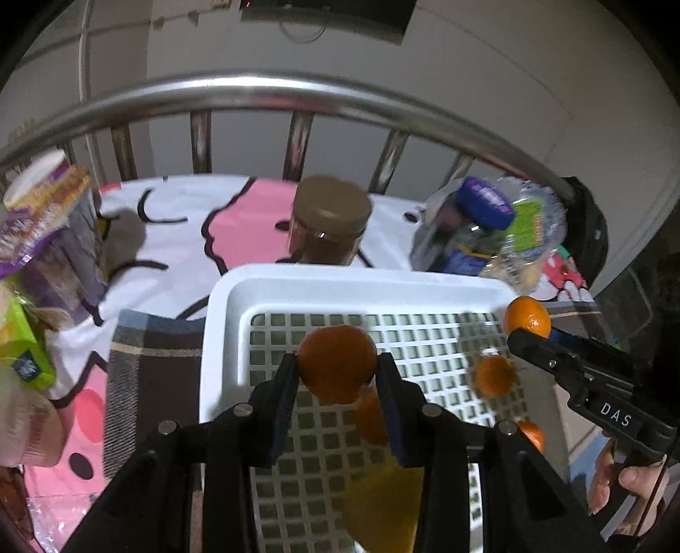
Q1. Depth check: which is nearer the camera, the spot at (211, 85) or the spot at (446, 129)? Answer in JSON.
A1. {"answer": "spot at (211, 85)"}

Q2. What's the distance between the spot at (255, 408) and the spot at (366, 186)? Use millimetres. A rough figure will do. Answer in JSON.
A2. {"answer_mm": 401}

Q3. Which of the spot at (366, 186) and the spot at (289, 342) is at the greater distance from the camera? Answer in JSON.
A3. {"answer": "spot at (366, 186)"}

Q4. Tell me the distance from the viewpoint to the spot at (332, 357). Use millimetres. A rough figure will do. Answer in JSON.
A4. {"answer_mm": 108}

Q5. What's the camera depth reading for the spot at (474, 216)? Use millimetres. A rough figure will do. Answer in JSON.
A5. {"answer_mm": 202}

Q6. Taking depth into account, what's the distance between the spot at (289, 342) and the spot at (332, 357)? Use millimetres. A rough figure will do. Answer in JSON.
A6. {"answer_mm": 90}

Q7. From this vantage point, how far off is the spot at (255, 408)? Use millimetres. A rough figure will do. Answer in JSON.
A7. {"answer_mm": 76}

Q8. Can you measure the spot at (446, 129) to the spot at (211, 85)? Use millimetres. A rough figure will do. Answer in JSON.
A8. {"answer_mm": 330}

